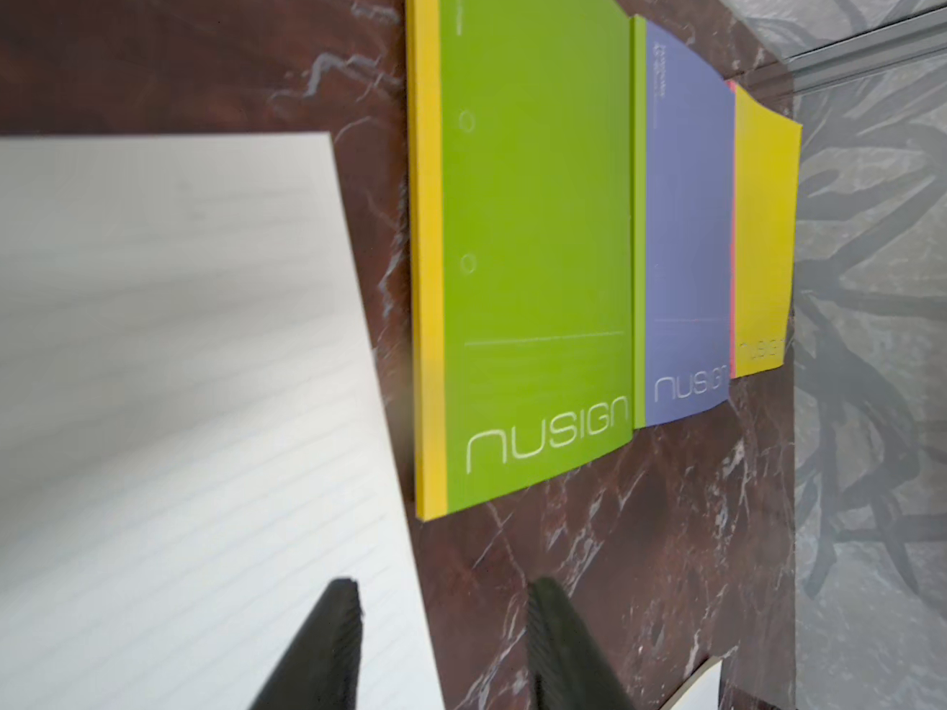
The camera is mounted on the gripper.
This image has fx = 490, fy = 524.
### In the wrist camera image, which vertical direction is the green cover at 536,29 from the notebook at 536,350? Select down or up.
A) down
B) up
B) up

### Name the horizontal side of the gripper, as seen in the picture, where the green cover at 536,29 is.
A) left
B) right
B) right

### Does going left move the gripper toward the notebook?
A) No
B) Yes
A) No

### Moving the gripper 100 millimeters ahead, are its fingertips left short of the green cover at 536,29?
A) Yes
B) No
A) Yes

